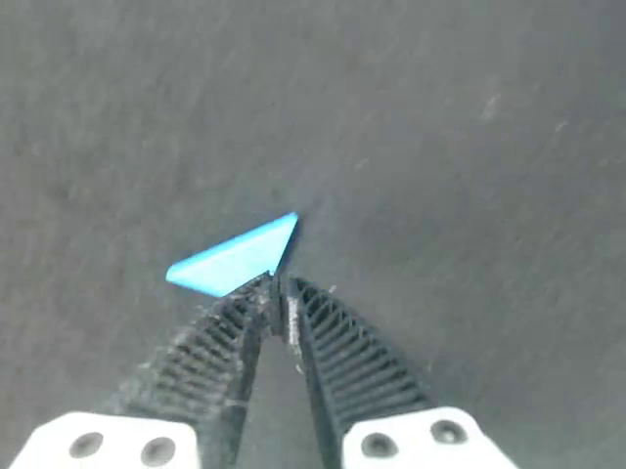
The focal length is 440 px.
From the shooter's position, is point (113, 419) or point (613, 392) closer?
point (113, 419)

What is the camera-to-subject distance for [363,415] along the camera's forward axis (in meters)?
0.083

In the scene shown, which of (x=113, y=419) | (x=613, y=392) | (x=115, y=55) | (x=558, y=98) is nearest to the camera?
(x=113, y=419)

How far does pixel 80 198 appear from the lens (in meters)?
0.153

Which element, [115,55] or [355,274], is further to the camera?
[355,274]

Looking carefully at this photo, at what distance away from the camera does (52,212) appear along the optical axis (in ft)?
0.502

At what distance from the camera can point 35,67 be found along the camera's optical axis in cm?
14.2

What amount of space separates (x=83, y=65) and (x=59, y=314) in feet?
0.286

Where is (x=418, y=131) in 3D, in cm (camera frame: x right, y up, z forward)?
(4.0, 3.5, 16.1)

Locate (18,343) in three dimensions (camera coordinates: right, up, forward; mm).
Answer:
(-105, -42, 162)

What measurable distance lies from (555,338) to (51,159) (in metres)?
0.206

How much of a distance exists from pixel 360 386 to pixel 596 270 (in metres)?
0.144

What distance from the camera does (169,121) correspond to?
5.92 inches

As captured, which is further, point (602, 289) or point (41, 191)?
point (602, 289)

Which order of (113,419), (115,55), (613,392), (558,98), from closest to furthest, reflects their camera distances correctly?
(113,419)
(115,55)
(558,98)
(613,392)

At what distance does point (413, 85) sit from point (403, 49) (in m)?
0.013

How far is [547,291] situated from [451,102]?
8.8cm

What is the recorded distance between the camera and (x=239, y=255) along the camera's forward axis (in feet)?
0.531

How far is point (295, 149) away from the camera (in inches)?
6.21

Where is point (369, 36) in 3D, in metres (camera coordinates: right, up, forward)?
(0.021, 0.065, 0.151)

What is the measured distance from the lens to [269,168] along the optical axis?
15.8 centimetres

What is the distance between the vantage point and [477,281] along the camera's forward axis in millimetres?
178

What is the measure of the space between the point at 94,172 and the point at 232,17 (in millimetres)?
69
